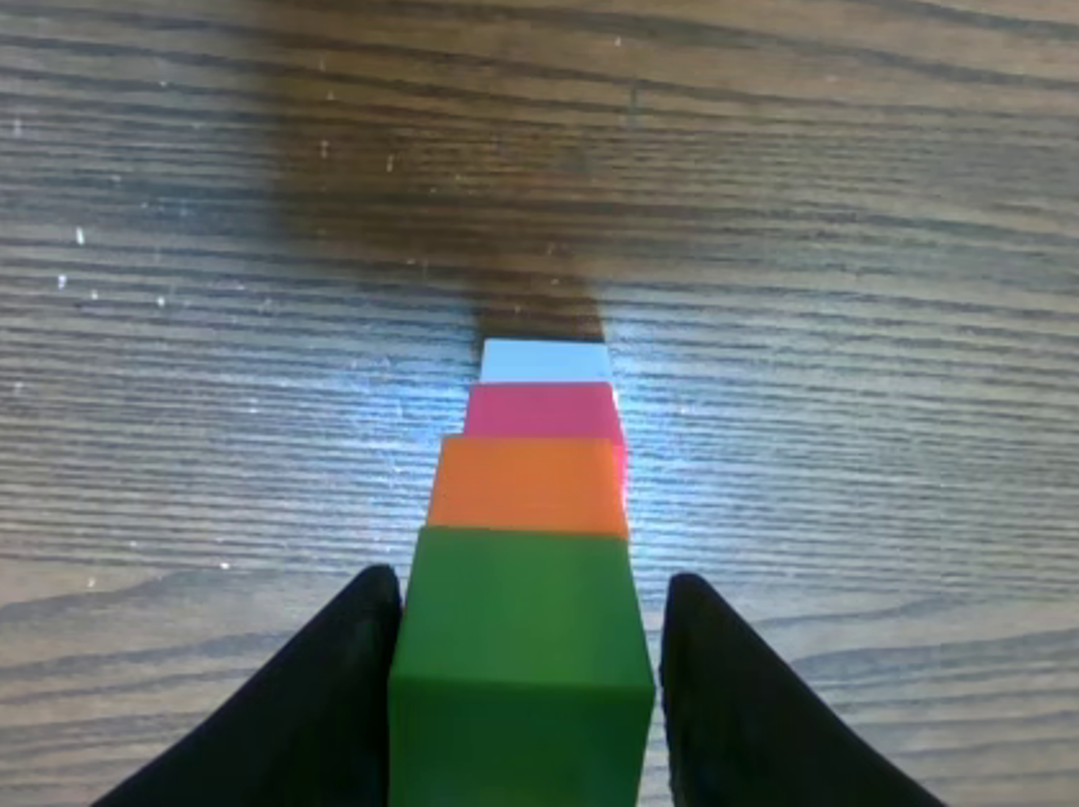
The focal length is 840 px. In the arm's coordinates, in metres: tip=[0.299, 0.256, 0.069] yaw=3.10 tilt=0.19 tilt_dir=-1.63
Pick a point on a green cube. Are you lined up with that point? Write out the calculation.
Green cube: at (521, 687)
Going straight down, the gripper lands at: (529, 612)
Error right in the image ≈ 0.000 m
Error up in the image ≈ 0.007 m (measured parallel to the ground, though from here the point appears below the landing spot)
Image right, in the arm's axes = (cos(yaw), sin(yaw)) = (cos(3.10), sin(3.10)) = (-0.999, 0.042)
Image up, in the arm's axes = (-sin(yaw), cos(yaw)) = (-0.042, -0.999)
Move = error right × image right + error up × image up = 0.000 × (-0.999, 0.042) + 0.007 × (-0.042, -0.999) = (0.000, -0.007) m
New position = tip + move = (0.299, 0.256) + (0.000, -0.007) = (0.299, 0.249) m
Length of the move = √(0.000² + (-0.007)²) = 0.007 m
Lined up (within 0.02 m)? 0.007 < 0.02, so yes
